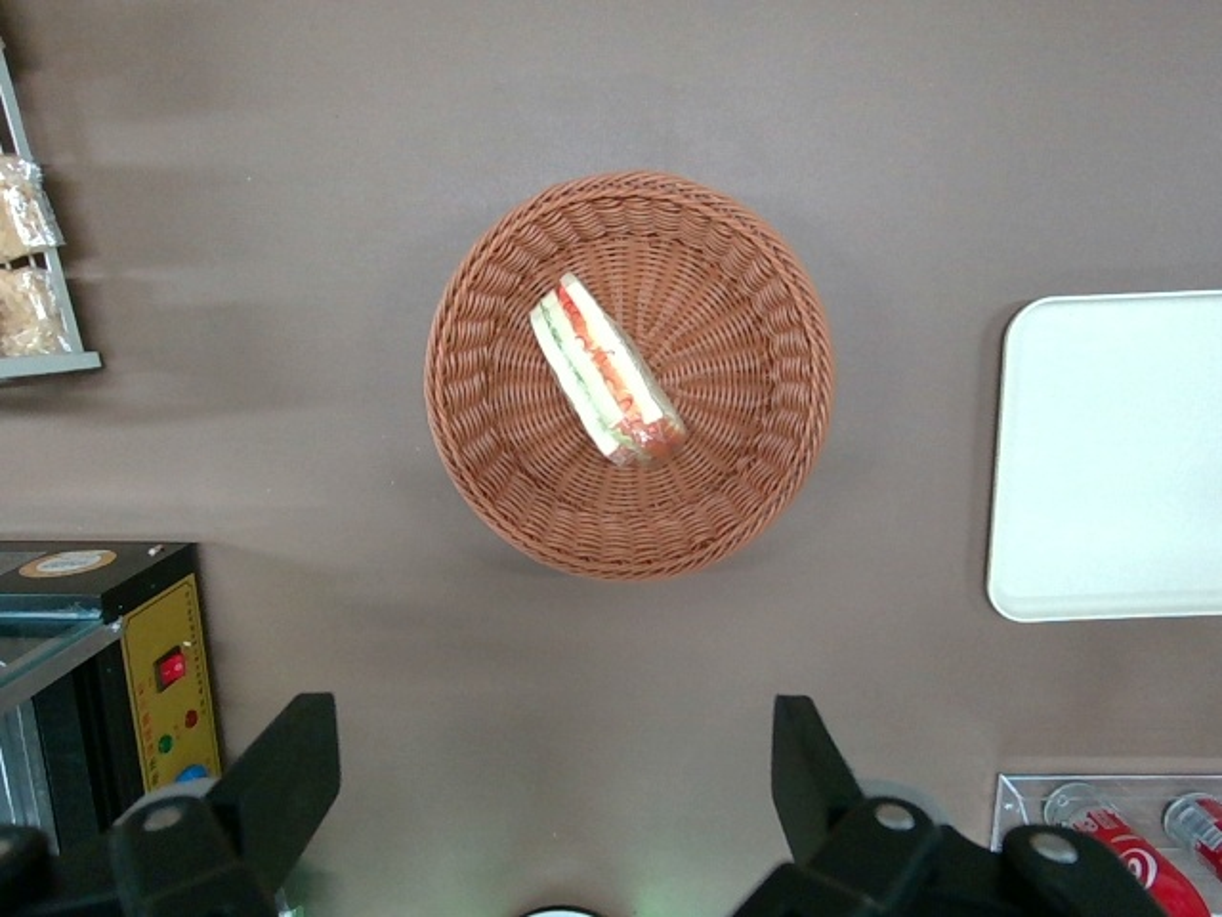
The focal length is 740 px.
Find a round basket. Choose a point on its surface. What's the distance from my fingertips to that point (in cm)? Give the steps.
Where the fingertips would meet: at (561, 705), depth ≈ 16.3 cm
Round basket: at (764, 459), depth ≈ 56.6 cm
Forward = object depth - fingertip depth = 56.6 - 16.3 = 40.3 cm
Right of the fingertips ≈ 12.6 cm
Down from the fingertips ≈ -5.9 cm
Total distance = sqrt(forward^2 + right^2 + down^2) = sqrt(40.3^2 + 12.6^2 + (-5.9)^2) = 42.6 cm
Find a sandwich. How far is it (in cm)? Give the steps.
Position in the image: (606, 371)
Edge pixels: (566, 396), (634, 351)
Span in pixels = sqrt((634 - 566)^2 + (396 - 351)^2) = 82 px
Real span ≈ 5.4 cm
Distance from the camera = focal length * real span / span in pixels = 740 * 5.4 / 82 = 48.7 cm
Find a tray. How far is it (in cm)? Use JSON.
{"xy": [1117, 459], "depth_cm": 59.3}
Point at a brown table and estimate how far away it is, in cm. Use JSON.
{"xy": [953, 153], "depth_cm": 54.6}
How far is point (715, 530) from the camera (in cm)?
56.9
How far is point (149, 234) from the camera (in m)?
0.567
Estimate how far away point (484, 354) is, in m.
0.567
